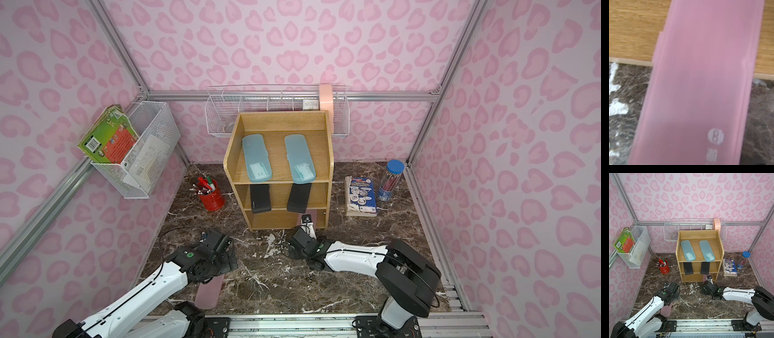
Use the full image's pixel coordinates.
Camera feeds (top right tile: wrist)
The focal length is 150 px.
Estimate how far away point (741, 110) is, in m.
0.105
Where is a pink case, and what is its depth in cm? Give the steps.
Location: (702, 71)
Endpoints: (650, 78), (750, 94)
Apparent size = √((750 − 650)² + (94 − 78)²) = 101 px
Real size ≈ 7.4 cm
Depth = focal length × real size ÷ apparent size = 150 × 7.4 ÷ 101 = 11.0 cm
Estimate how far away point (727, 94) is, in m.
0.107
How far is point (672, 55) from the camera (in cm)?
11.6
